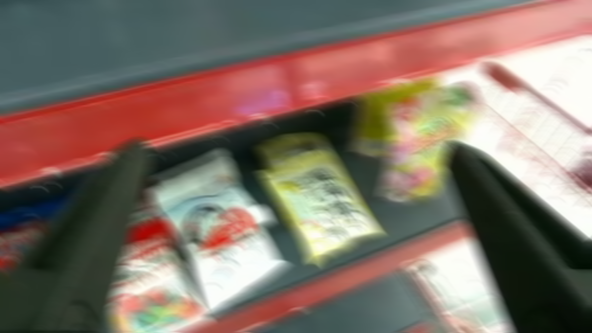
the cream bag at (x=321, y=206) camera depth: 0.640 m.
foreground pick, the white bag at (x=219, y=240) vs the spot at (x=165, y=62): The spot at (x=165, y=62).
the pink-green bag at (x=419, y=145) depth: 0.613 m.
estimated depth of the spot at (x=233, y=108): 0.247 m.
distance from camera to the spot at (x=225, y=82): 0.239 m.
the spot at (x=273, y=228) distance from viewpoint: 0.627 m.
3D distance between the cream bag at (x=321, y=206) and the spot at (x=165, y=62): 0.447 m.
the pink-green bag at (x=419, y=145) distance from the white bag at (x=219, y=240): 0.344 m.
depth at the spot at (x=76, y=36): 0.247 m.
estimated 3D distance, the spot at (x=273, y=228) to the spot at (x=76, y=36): 0.439 m.
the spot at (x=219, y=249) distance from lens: 0.563 m.
